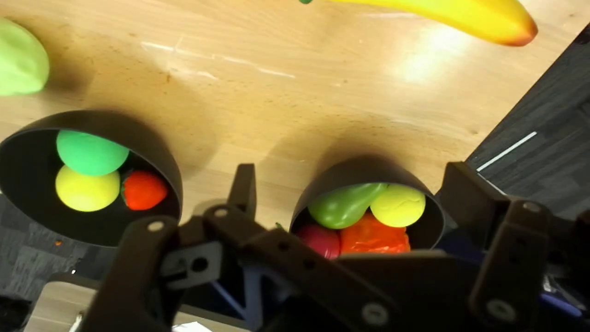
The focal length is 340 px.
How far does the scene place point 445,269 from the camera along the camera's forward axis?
3.47 inches

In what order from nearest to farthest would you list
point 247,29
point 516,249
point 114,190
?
point 516,249 → point 247,29 → point 114,190

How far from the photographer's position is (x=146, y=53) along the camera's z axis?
301mm

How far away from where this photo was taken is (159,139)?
14.16 inches

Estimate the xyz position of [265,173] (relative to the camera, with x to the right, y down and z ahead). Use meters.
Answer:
(-0.035, 0.007, 0.386)

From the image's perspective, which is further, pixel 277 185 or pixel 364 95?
pixel 277 185

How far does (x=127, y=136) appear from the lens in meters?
0.304

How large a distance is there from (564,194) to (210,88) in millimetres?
1759

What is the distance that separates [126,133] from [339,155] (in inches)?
8.23

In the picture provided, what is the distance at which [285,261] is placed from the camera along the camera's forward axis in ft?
0.269

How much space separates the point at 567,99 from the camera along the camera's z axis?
3.970ft

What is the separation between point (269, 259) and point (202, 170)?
1.047 feet

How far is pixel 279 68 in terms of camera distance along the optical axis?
305 mm

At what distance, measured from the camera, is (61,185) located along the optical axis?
33.0 centimetres

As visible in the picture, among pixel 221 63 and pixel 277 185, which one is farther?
pixel 277 185

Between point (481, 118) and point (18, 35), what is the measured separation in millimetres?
400

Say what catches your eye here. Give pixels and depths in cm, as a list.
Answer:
- strawberry [143,189]: 35.9 cm
- yellow ball [87,189]: 33.2 cm
- green ball [92,151]: 30.3 cm

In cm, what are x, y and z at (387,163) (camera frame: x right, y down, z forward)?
(9.7, -0.4, 35.5)
